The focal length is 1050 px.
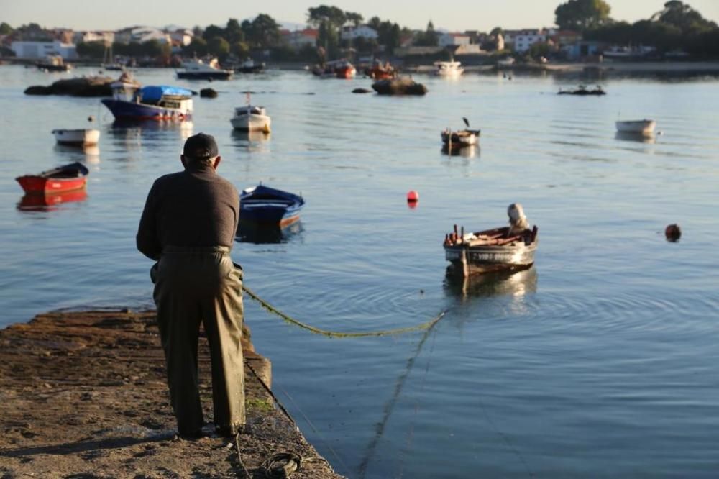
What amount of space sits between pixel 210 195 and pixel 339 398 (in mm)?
7270

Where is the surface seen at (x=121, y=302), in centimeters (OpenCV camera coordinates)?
(-488, 129, 2152)

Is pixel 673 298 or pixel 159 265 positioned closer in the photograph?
pixel 159 265

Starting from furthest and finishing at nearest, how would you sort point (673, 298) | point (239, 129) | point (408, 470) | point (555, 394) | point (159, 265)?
point (239, 129), point (673, 298), point (555, 394), point (408, 470), point (159, 265)

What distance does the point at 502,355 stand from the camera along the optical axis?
17906 millimetres

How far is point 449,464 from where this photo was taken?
12.1m

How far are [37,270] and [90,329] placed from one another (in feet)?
39.2

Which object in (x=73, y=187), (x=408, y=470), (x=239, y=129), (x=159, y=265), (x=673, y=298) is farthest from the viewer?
(x=239, y=129)

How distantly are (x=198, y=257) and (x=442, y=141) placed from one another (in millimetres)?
55757

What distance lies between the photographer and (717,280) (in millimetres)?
24766

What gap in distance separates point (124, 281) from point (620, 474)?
14.4m

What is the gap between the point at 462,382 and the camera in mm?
16109

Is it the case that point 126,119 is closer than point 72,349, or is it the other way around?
point 72,349

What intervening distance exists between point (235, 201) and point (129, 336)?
5583mm

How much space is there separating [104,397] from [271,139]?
5623 centimetres

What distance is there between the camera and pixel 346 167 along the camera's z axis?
50.0 metres

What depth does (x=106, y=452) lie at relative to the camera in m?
8.56

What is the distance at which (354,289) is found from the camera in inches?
920

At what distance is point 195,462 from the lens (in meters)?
8.31

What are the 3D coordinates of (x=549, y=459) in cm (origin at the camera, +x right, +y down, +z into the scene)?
(226, 262, 1245)

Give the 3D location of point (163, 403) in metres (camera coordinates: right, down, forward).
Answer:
(-1.88, 1.58, 10.05)

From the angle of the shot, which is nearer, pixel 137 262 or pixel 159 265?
pixel 159 265

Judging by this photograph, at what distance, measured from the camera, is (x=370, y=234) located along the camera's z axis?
102 feet
